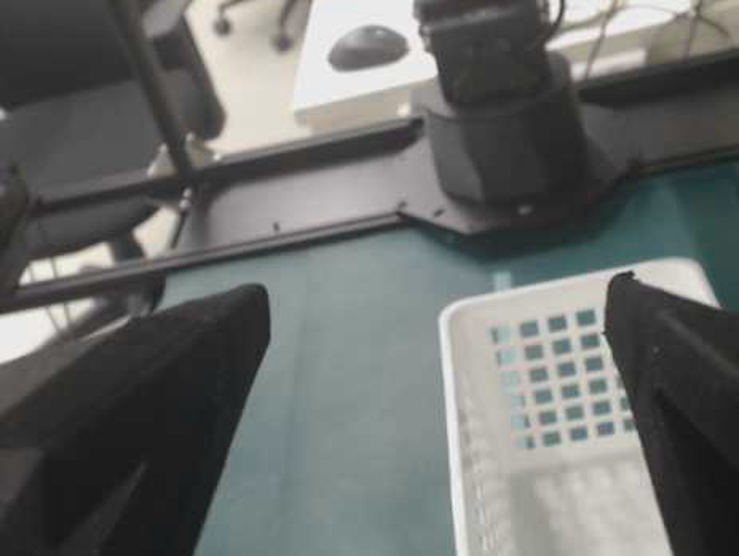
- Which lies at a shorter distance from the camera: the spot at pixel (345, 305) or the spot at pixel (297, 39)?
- The spot at pixel (345, 305).
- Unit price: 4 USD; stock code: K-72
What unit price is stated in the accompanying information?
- 4 USD
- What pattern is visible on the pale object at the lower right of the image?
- It has a regular grid of square openings.
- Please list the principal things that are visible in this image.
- Gripper fingers, white basket, teal surface, black robot base, computer mouse, dark chair
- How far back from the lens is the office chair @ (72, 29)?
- 192 centimeters.
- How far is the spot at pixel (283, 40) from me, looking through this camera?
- 310 centimeters.
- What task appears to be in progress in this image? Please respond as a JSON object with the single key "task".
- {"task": "robotic manipulation, possibly picking up or placing items"}
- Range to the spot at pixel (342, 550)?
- 58 centimeters.
